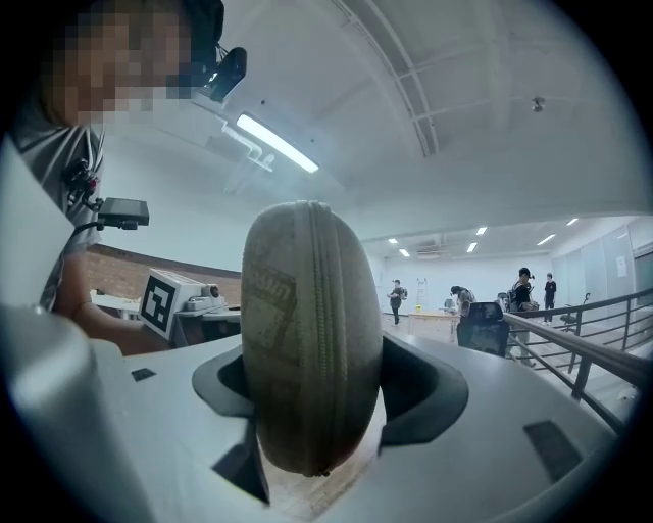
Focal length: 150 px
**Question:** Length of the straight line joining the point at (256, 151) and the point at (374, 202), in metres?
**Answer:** Somewhere around 2.142 m.

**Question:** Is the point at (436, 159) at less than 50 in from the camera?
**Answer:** no

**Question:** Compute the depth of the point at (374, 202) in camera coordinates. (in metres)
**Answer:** Roughly 2.744 m from the viewpoint.

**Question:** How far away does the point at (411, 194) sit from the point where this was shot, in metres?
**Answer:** The depth is 2.307 m.

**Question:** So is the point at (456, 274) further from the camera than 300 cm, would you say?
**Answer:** yes

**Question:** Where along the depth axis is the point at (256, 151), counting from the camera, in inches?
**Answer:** About 64.0 in from the camera.

